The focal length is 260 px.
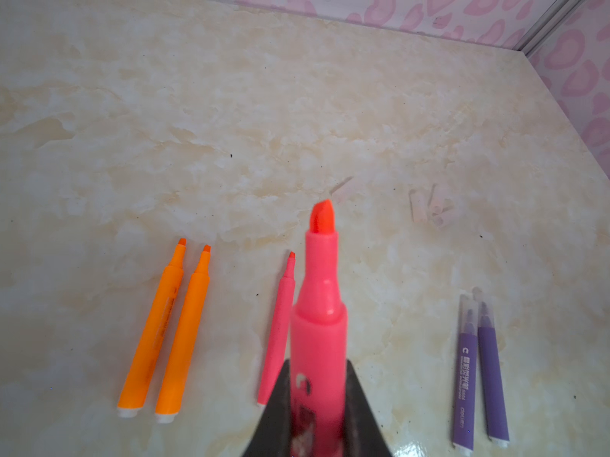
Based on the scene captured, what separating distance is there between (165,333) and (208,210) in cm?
10.7

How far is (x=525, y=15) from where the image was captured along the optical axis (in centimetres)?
53.8

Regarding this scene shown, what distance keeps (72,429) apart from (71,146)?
218 millimetres

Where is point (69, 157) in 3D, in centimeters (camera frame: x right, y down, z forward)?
(-21.4, -6.1, 24.3)

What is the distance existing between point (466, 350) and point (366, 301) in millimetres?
112

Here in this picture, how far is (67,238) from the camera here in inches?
8.59

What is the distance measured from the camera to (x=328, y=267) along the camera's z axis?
0.062 metres

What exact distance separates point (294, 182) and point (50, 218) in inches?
8.46

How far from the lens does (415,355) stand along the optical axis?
250 millimetres

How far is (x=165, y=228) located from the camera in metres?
0.239

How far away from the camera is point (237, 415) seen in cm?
19.9

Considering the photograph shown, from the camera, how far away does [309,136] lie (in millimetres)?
321

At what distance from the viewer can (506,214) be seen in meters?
0.357

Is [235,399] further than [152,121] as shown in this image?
No

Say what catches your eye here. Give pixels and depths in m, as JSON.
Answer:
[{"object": "pink-red pen", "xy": [317, 301], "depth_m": 0.062}]

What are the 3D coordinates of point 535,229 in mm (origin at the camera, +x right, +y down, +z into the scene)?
(337, 1, 360)

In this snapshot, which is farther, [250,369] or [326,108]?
[326,108]

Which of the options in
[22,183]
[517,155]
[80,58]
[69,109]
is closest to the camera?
[22,183]
